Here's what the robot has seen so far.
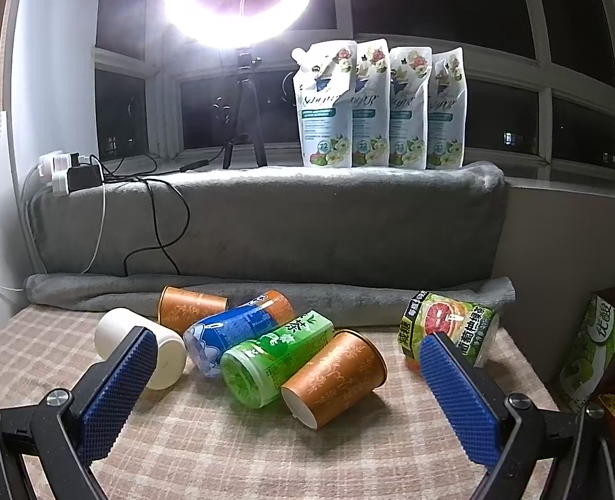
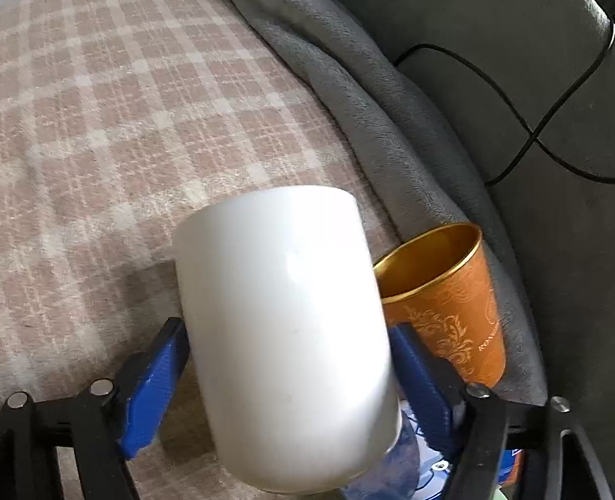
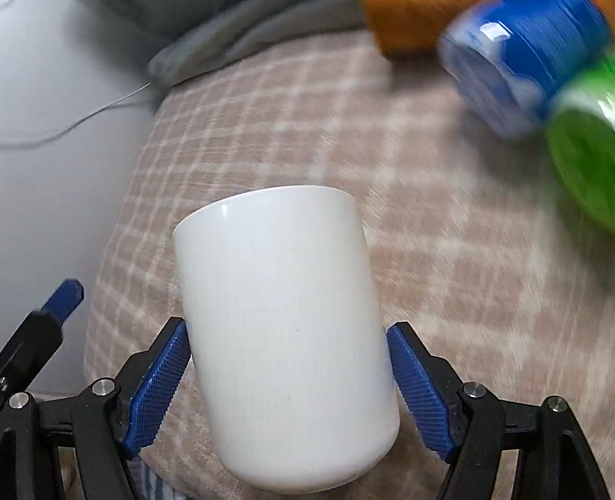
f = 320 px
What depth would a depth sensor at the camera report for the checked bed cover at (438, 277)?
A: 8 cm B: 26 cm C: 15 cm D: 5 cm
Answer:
C
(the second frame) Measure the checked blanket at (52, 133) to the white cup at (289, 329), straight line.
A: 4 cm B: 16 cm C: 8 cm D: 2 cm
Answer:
B
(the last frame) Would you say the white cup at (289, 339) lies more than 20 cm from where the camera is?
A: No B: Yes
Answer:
A
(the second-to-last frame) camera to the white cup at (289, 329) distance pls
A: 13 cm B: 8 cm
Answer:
B
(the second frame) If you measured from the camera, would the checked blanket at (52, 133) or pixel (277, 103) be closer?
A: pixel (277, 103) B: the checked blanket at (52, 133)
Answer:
B
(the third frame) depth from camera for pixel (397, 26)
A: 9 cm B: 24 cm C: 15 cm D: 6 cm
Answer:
C
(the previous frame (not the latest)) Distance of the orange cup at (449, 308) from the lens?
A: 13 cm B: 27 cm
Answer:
A
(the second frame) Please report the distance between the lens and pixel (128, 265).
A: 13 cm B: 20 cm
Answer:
A
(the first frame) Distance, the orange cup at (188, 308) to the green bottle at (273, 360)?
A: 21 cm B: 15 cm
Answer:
B
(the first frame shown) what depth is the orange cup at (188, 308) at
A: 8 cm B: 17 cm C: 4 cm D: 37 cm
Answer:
D
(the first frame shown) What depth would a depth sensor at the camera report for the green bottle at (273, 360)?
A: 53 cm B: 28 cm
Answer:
B
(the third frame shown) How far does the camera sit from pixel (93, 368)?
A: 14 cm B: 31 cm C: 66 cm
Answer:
B
